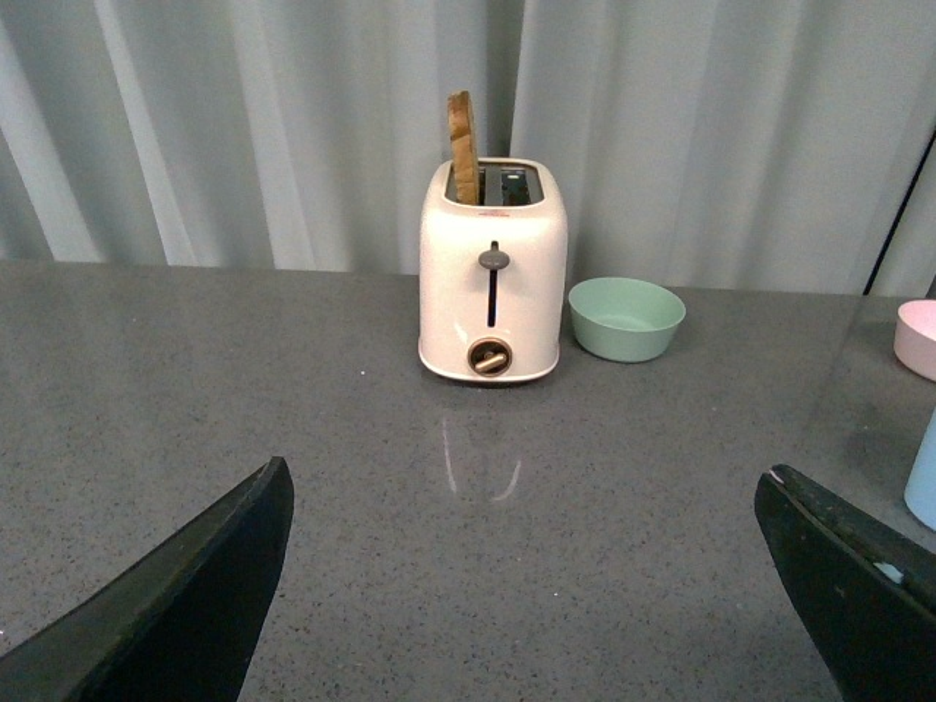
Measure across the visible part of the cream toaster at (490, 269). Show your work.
Real size: about 12.3 cm
Edge pixels: (419, 269), (564, 271)
Apparent size = sqrt((564 - 419)^2 + (271 - 269)^2) = 145 px
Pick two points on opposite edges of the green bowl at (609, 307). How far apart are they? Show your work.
Real size: about 11.4 cm
Edge pixels: (572, 320), (682, 320)
Apparent size = 682 - 572 = 110 px
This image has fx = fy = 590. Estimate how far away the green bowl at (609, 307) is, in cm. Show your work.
Distance = focal length * real size / apparent size = 590 * 11.4 / 110 = 61.1 cm
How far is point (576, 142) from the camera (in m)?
0.670
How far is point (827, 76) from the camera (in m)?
0.619
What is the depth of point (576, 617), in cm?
34.8
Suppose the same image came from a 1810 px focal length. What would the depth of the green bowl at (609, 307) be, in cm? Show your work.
Distance = focal length * real size / apparent size = 1810 * 11.4 / 110 = 187.6 cm
